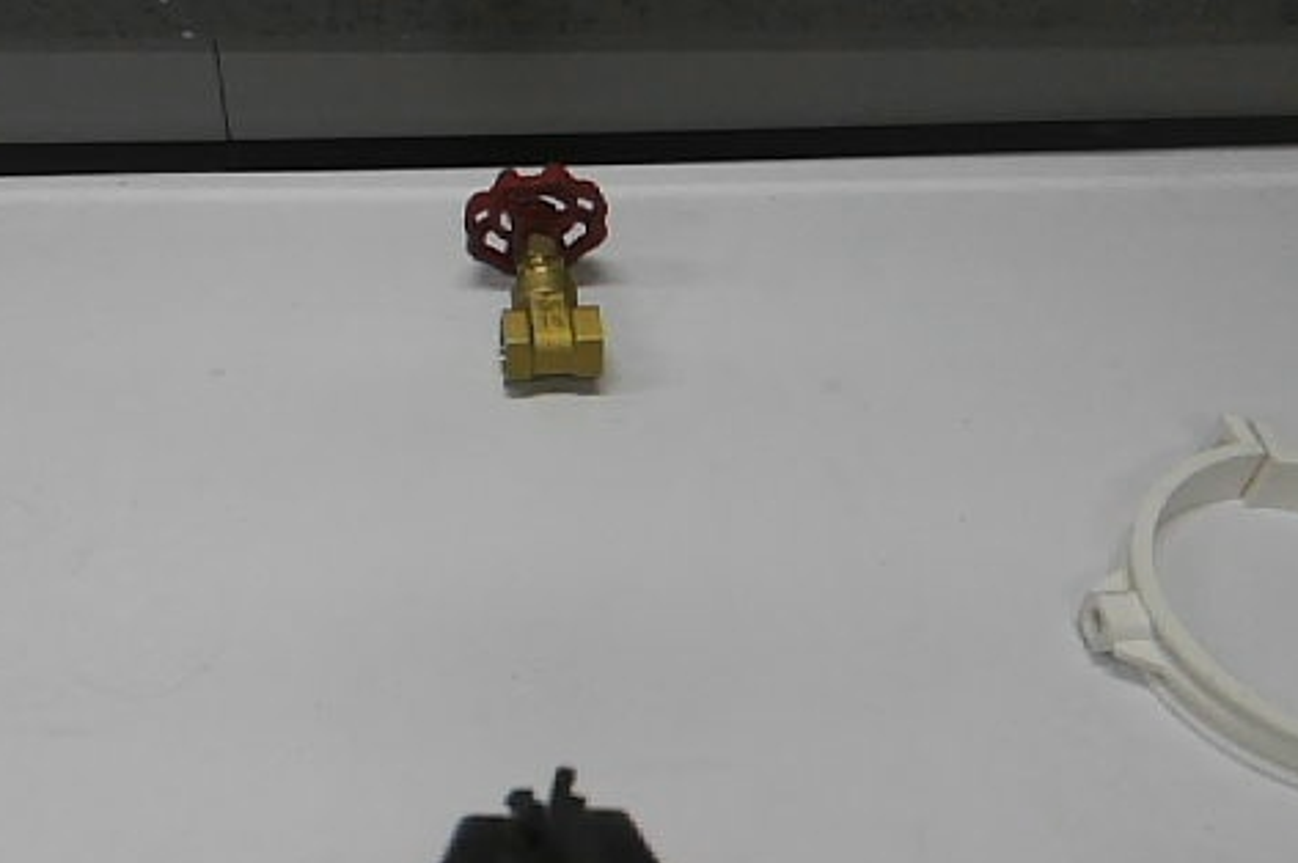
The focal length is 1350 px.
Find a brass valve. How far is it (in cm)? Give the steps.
Location: (537, 221)
Edges: (534, 175), (543, 378)
Apparent size = sqrt((543 - 534)^2 + (378 - 175)^2) = 203 px
True size: about 7.3 cm
Distance from the camera = focal length * true size / apparent size = 1350 * 7.3 / 203 = 48.5 cm
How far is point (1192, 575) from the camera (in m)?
0.423
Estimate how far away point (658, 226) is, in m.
0.531
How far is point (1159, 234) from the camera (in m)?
0.535
